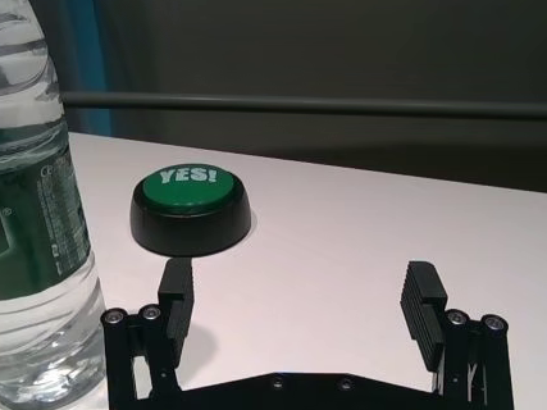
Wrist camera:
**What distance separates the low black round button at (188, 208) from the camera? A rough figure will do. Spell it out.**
Thirteen inches.

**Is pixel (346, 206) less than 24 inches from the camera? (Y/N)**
Y.

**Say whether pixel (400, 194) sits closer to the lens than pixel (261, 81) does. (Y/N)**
Y.

